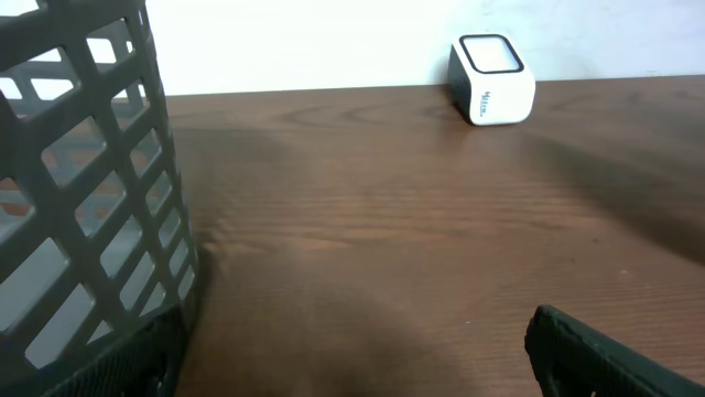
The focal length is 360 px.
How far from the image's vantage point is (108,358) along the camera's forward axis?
0.067m

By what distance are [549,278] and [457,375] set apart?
0.117 meters

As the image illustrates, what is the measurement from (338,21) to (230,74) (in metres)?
0.179

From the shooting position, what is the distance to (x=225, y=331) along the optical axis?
245 millimetres

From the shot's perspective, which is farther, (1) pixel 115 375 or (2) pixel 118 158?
(2) pixel 118 158

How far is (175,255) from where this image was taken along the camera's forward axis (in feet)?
0.698

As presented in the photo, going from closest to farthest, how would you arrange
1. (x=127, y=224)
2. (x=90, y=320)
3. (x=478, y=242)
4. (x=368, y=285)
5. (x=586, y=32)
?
(x=90, y=320) → (x=127, y=224) → (x=368, y=285) → (x=478, y=242) → (x=586, y=32)

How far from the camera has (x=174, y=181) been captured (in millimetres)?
196

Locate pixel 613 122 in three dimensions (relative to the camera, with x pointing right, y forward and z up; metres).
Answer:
(0.351, 0.482, 0.104)

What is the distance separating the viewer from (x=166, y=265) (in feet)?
0.631

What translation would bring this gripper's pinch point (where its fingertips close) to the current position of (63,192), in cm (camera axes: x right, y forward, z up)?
(-9.3, 1.8, 3.6)

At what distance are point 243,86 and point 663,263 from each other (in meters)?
0.548

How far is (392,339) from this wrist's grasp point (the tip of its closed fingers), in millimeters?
160

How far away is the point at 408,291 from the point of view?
0.888ft

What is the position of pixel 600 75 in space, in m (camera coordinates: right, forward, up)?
(0.415, 0.598, 0.209)

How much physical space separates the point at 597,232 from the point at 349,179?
0.239 meters

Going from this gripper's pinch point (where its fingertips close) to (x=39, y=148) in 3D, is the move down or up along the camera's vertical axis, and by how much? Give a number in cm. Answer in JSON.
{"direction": "up", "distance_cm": 4.9}

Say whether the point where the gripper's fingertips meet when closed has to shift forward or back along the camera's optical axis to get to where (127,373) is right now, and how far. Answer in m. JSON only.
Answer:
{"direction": "back", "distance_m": 0.023}

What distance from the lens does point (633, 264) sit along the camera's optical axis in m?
0.292

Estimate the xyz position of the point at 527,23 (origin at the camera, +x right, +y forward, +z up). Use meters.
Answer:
(0.259, 0.534, 0.264)

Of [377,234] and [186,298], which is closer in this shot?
[186,298]

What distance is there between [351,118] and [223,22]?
0.225 m

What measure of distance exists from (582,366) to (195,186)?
0.366 meters

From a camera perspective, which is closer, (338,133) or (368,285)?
(368,285)

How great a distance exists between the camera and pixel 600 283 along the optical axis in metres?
0.277

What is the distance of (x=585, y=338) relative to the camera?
0.073 metres

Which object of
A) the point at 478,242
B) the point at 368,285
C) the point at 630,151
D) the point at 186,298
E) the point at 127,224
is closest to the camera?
the point at 127,224
